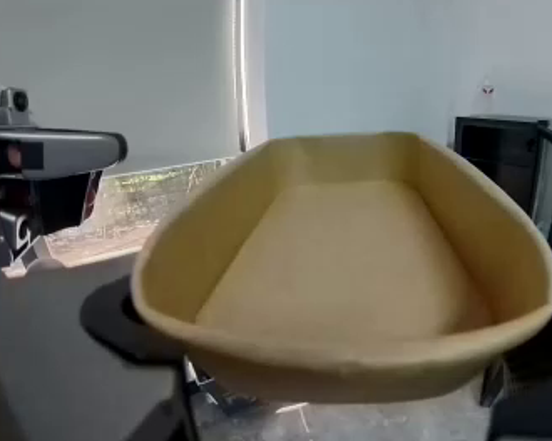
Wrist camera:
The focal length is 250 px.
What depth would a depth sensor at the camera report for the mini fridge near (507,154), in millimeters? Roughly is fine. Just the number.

707

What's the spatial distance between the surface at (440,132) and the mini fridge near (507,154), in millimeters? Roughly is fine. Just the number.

515

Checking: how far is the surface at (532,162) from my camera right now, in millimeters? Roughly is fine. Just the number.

624

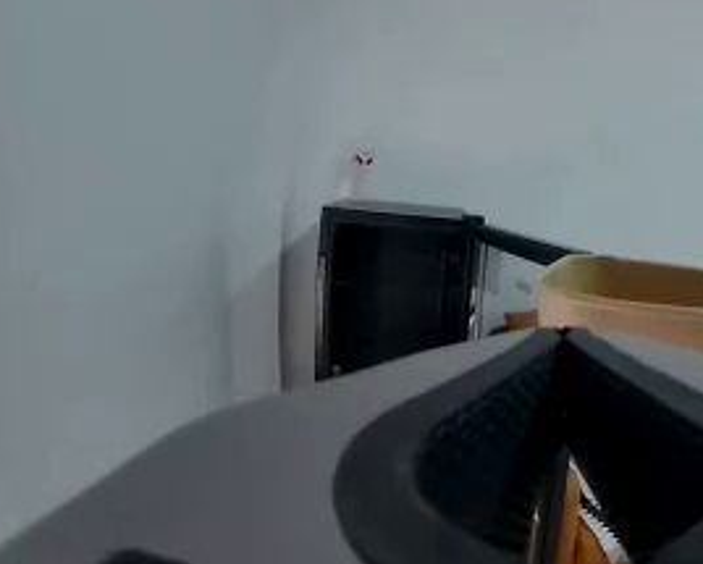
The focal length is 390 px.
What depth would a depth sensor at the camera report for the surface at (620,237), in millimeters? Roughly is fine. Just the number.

1245

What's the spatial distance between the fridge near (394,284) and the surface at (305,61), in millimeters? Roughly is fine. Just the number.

763

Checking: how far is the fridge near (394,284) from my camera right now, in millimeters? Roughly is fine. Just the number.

1250

